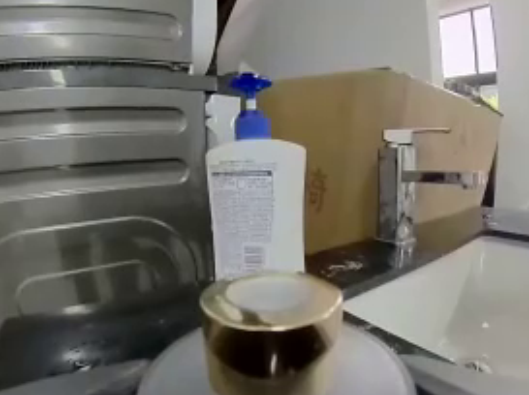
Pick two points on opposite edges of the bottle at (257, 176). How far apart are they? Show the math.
True size ≈ 8.2 cm
Endpoints: (208, 176), (303, 176)
Size in pixels = 303 − 208 = 95 px
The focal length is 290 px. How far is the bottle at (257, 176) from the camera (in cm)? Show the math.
Depth = focal length × true size ÷ size in pixels = 290 × 8.2 ÷ 95 = 25.0 cm
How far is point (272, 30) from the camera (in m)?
1.581
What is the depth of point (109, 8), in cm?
40.9
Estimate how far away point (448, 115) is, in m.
0.518
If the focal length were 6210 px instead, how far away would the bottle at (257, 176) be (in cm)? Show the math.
Depth = focal length × true size ÷ size in pixels = 6210 × 8.2 ÷ 95 = 536.0 cm
